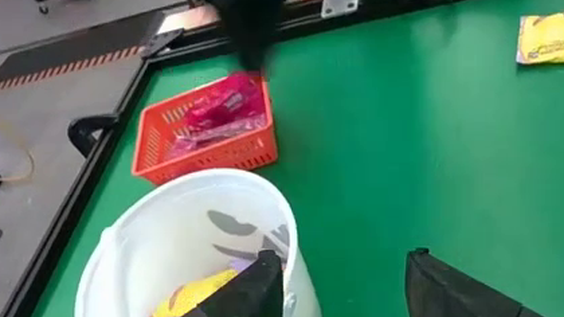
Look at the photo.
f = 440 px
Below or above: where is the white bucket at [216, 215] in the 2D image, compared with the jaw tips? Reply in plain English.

In the 2D image, the white bucket at [216, 215] is above the jaw tips.

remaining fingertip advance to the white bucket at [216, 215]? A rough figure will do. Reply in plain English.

21 cm from the fingertips.

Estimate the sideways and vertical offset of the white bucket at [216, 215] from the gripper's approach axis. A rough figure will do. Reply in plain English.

It's 8 cm to the left and 7 cm down.

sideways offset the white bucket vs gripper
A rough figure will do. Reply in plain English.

Estimate: 8 cm to the left.

